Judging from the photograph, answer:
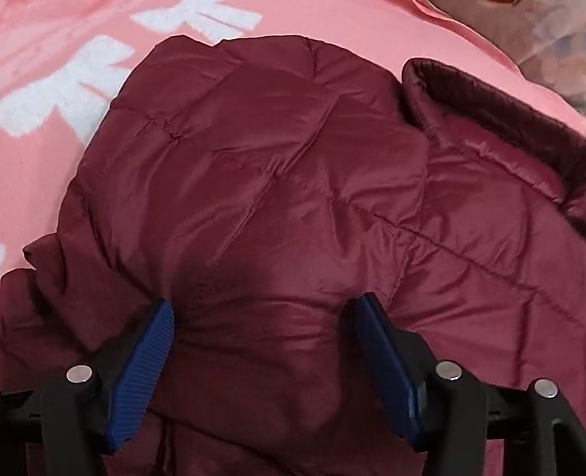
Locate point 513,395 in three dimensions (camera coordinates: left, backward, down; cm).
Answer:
(-5.5, -7.0, 4.0)

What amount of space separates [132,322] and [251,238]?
0.048 m

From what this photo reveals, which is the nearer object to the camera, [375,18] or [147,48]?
[147,48]

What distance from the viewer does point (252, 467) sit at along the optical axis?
0.090 metres

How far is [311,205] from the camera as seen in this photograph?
0.130 m

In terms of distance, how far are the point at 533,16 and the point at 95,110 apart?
51.0 centimetres

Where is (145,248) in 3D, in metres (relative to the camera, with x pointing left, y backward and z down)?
(0.048, -0.112, 0.004)

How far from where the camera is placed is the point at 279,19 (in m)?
0.291

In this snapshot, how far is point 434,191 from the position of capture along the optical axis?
0.146m

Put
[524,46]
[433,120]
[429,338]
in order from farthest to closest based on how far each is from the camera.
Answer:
1. [524,46]
2. [433,120]
3. [429,338]

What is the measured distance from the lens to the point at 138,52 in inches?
8.40

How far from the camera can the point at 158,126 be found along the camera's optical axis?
0.135 m

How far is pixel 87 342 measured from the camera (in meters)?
0.096

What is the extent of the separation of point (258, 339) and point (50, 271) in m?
0.075

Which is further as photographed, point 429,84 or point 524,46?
point 524,46

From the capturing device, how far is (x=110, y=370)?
7.2cm

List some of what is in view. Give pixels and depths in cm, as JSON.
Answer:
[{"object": "puffy dark red jacket", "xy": [275, 203], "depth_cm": 12.8}]

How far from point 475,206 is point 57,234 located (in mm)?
172
